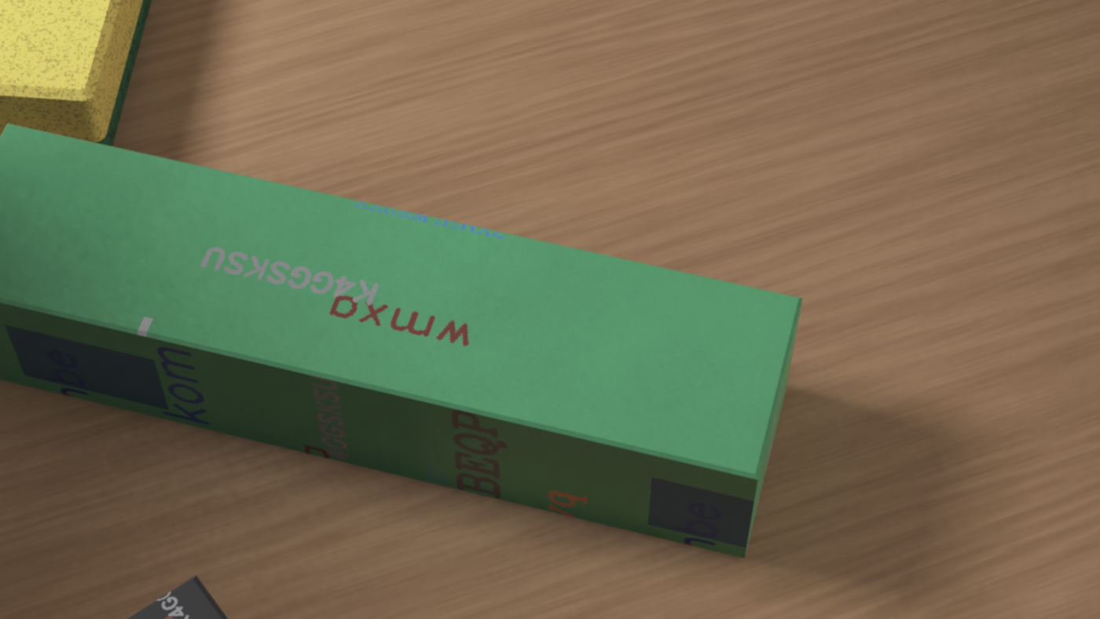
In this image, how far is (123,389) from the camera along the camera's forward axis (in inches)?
18.99

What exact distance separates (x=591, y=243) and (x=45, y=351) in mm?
137

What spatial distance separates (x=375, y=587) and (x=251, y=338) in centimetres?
6.3

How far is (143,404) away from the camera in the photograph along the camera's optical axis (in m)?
0.486

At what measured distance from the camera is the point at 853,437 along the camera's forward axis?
0.487 meters

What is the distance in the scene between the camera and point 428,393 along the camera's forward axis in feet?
1.475

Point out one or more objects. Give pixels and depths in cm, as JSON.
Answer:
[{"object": "box", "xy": [391, 338], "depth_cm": 45.8}]

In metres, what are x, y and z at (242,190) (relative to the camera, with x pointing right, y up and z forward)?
(-0.072, 0.028, 0.481)

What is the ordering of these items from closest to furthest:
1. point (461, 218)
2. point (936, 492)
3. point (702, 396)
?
point (702, 396), point (936, 492), point (461, 218)

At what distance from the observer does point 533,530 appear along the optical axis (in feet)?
1.553

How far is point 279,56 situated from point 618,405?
16.4 centimetres

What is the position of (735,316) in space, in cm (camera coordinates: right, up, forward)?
(4.2, -0.2, 46.1)

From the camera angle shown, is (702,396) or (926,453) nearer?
(702,396)

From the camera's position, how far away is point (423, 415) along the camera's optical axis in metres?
0.454

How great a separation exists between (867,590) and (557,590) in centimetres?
7.0

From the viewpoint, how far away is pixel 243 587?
46.5cm

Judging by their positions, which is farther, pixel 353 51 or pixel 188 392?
pixel 353 51

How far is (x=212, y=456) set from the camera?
19.07 inches
